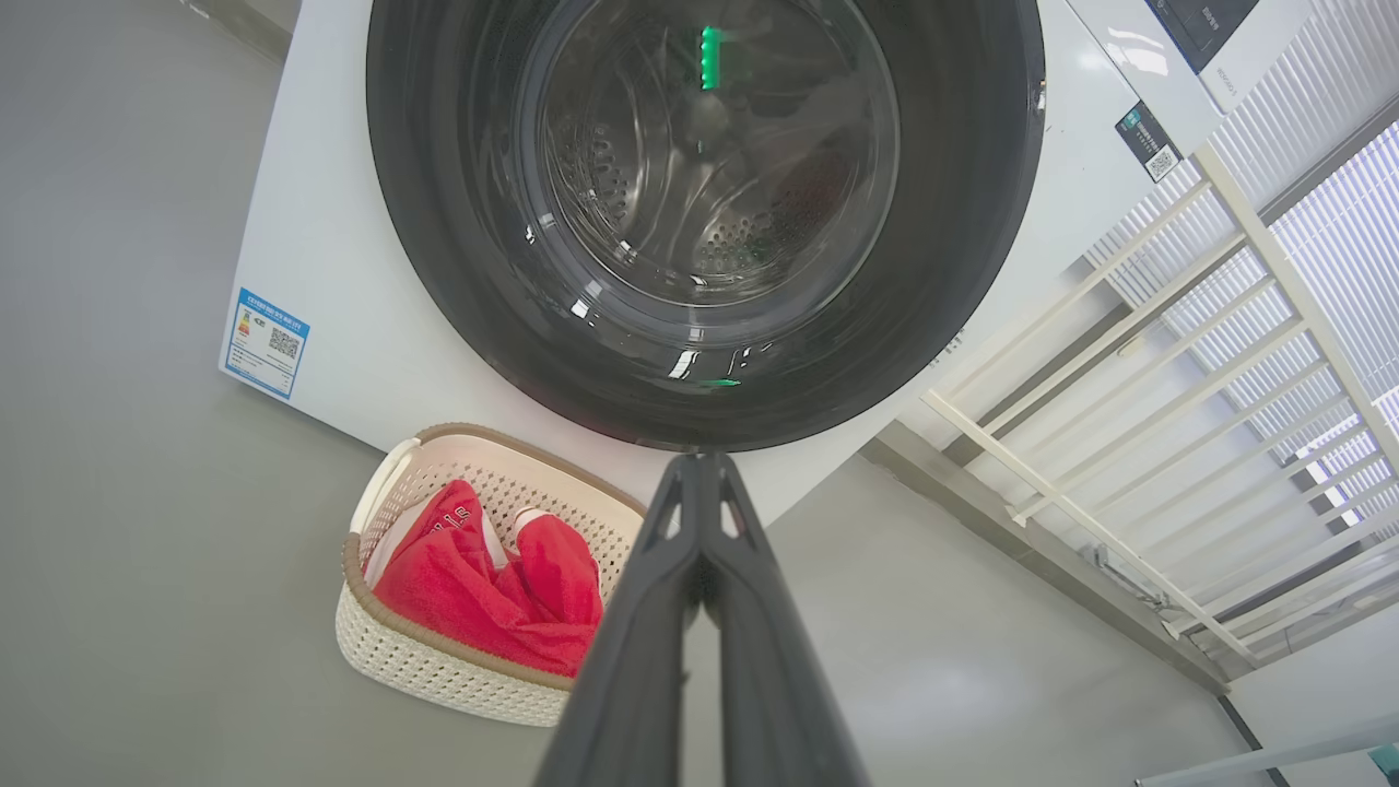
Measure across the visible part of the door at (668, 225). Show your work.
True size ~ 46.6 cm
Edge pixels: (394, 225), (1017, 225)
Apparent size = 1017 - 394 = 623 px
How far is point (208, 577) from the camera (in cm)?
40.2
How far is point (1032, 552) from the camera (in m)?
1.627
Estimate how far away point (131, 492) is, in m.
0.409
